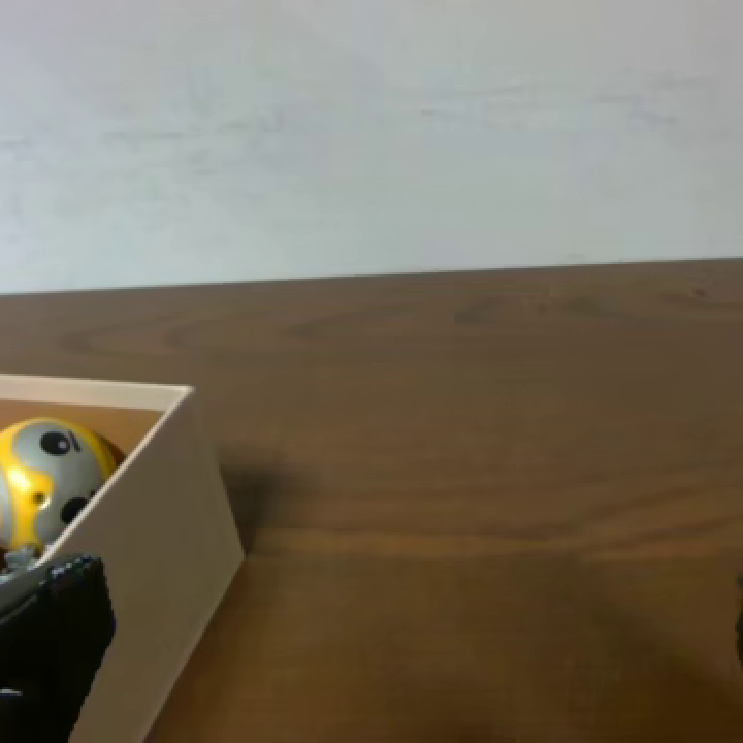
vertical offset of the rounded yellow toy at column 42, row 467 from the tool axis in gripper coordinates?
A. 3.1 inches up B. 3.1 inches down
B.
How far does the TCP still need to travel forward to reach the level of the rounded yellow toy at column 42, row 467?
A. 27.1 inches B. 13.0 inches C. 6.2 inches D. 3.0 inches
C.
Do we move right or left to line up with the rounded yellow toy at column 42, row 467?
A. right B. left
B.
